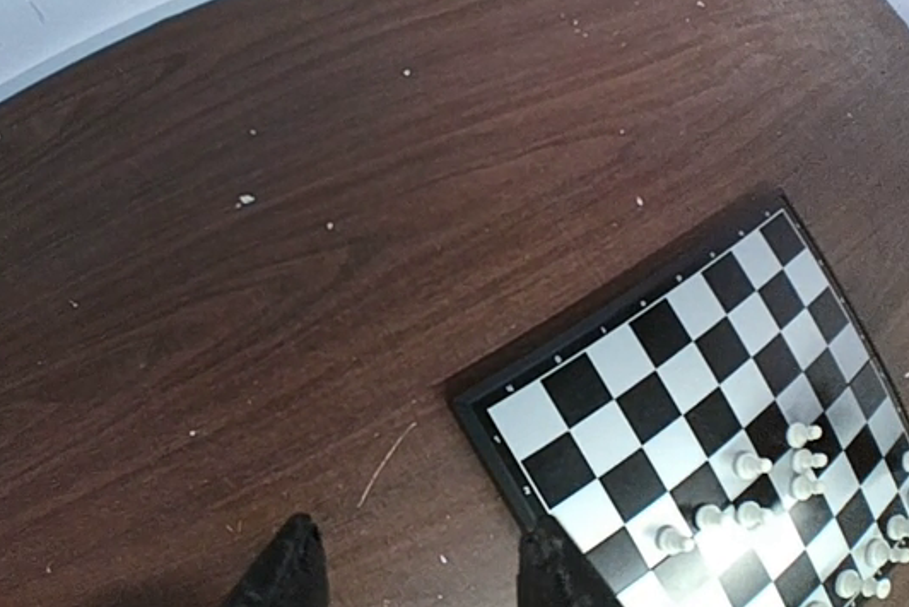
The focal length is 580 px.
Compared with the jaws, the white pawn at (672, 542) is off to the right.
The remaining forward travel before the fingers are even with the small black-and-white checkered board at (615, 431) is 0.161m.
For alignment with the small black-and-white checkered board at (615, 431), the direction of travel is right.
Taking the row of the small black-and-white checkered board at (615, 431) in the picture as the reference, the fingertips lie below it.
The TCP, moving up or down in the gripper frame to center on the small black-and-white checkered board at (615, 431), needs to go 0.126m down.
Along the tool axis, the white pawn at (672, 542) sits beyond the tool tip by 0.115m.
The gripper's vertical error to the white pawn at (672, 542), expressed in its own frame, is 0.174m down.
